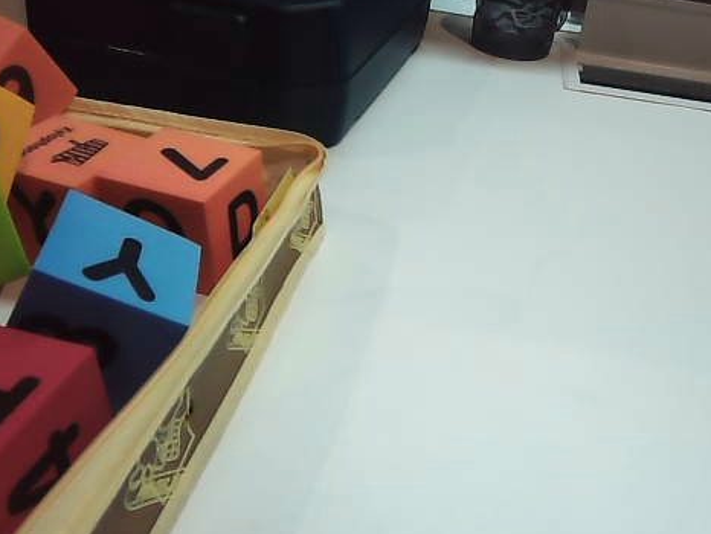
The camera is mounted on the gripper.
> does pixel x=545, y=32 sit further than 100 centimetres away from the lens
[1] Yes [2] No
2
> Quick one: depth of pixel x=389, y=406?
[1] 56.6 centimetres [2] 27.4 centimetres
2
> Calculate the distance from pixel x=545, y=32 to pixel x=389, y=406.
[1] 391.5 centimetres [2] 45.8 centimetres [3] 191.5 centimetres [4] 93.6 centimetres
2
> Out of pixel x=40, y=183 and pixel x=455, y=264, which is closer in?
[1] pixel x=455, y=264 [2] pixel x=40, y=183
2
